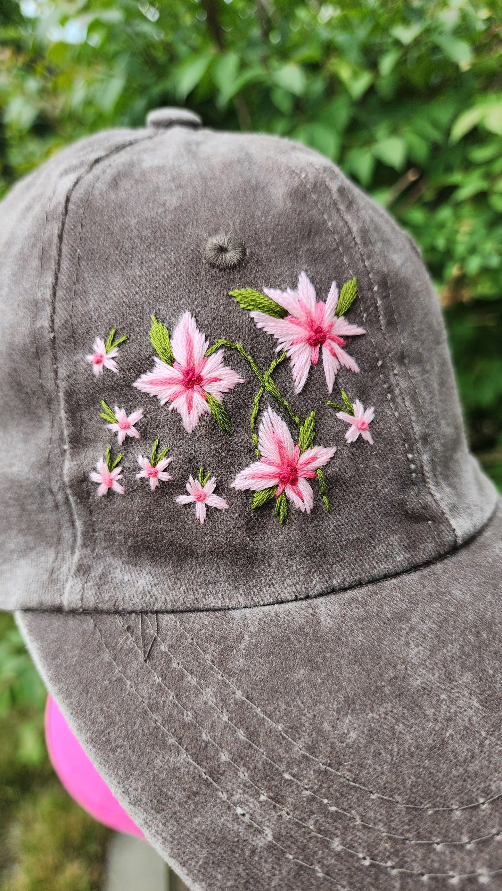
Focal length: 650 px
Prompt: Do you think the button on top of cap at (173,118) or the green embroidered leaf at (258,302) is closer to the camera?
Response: the green embroidered leaf

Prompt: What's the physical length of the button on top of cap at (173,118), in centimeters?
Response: 1.9 centimeters

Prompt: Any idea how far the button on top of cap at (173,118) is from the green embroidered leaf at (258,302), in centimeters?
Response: 9.8 centimeters

